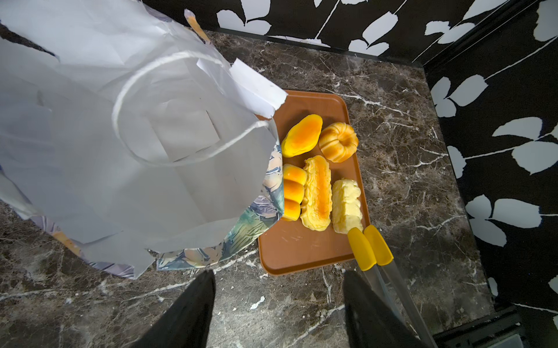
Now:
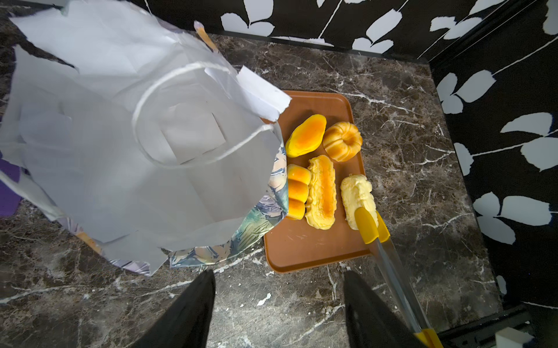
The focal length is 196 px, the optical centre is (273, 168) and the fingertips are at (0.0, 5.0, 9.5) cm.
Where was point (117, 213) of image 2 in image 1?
[99, 212]
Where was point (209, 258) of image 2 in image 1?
[199, 261]
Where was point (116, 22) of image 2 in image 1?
[101, 9]
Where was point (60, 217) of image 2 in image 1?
[34, 215]
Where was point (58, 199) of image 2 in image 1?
[34, 197]
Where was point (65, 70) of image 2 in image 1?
[45, 58]
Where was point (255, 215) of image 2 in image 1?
[249, 216]
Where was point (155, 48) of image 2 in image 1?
[144, 38]
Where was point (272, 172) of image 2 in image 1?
[267, 171]
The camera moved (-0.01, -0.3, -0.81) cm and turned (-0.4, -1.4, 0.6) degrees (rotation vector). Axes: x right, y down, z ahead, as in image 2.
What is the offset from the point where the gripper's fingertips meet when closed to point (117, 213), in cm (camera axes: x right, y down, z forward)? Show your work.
Same point in image 1: (99, 212)
Lens distortion: small
Without the rotation = (99, 212) rotated by (0.4, 1.4, -0.6) degrees = (108, 211)
Parallax in x = 108 - 117 = -9 px, too small to triangulate
Depth by eye ≈ 18.5 cm
Right of the camera ≈ -14.8 cm
Down from the camera ≈ 4.0 cm
Offset = (right, down, depth) - fingertips = (-14.8, 4.0, 18.5) - (0.0, 5.0, 9.5) = (-14.8, -1.0, 9.0) cm
Would closing now pinch that exact spot? no
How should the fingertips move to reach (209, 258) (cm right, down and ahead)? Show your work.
Same point in image 1: (199, 261)
Lens distortion: small
Without the rotation = (199, 261) rotated by (0.4, 1.4, -0.6) degrees = (206, 259)
Parallax in x = 206 - 209 = -3 px, too small to triangulate
Depth by eye ≈ 17.0 cm
Right of the camera ≈ -5.6 cm
Down from the camera ≈ 7.3 cm
Offset = (right, down, depth) - fingertips = (-5.6, 7.3, 17.0) - (0.0, 5.0, 9.5) = (-5.6, 2.3, 7.5) cm
Would closing now pinch that exact spot? no
